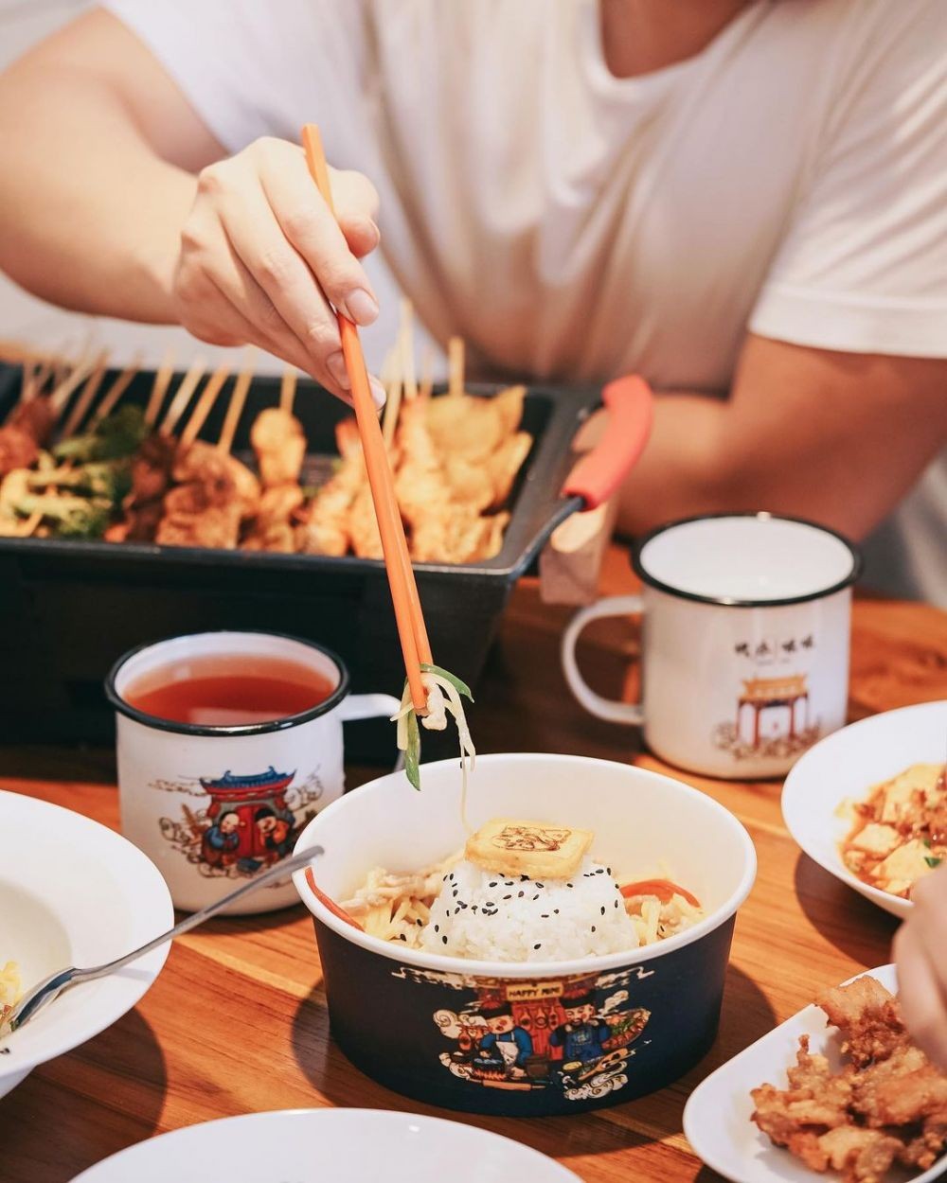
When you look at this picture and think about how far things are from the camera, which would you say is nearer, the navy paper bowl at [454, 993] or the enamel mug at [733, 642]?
navy paper bowl
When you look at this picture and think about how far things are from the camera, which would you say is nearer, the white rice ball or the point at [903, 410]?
white rice ball
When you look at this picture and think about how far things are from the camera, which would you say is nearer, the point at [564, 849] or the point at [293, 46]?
point at [564, 849]
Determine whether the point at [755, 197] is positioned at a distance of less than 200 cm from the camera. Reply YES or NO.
YES
